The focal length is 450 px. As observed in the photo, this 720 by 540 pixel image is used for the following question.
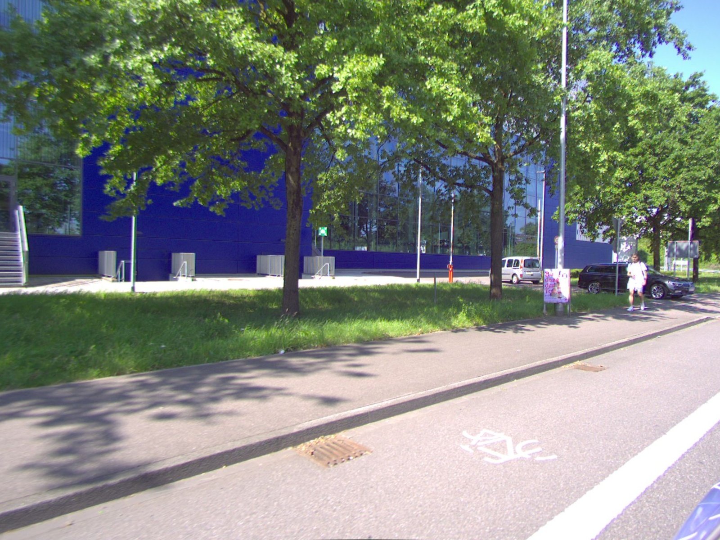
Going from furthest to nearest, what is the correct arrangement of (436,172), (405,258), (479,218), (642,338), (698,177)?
(405,258)
(698,177)
(479,218)
(436,172)
(642,338)

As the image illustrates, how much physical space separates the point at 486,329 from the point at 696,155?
82.9 feet

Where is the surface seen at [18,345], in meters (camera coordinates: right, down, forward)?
(-4.47, 0.95, 5.96)

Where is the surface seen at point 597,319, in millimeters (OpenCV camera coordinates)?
(6006, 1201, 11181)

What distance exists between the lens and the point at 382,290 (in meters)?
18.5

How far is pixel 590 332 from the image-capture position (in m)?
9.38

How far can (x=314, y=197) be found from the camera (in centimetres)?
1644

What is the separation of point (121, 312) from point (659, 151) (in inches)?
1216

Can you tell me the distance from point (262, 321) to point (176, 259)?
1451cm

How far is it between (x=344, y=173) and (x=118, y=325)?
474 inches

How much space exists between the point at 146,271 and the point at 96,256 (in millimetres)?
2194

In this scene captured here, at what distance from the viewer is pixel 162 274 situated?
2260 centimetres

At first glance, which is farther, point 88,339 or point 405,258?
point 405,258

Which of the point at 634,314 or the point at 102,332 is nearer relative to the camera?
the point at 102,332

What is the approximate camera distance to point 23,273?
15.7 meters

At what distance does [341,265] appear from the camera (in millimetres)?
38695

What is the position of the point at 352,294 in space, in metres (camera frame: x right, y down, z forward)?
(-0.29, 0.90, 17.25)

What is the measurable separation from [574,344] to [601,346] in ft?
1.56

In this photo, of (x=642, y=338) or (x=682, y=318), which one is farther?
(x=682, y=318)

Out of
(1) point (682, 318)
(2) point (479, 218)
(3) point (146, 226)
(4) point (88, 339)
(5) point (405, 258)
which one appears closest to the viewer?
(4) point (88, 339)

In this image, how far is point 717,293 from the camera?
858 inches

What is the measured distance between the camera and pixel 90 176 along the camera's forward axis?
67.1ft

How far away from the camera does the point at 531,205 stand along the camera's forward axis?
15674 millimetres
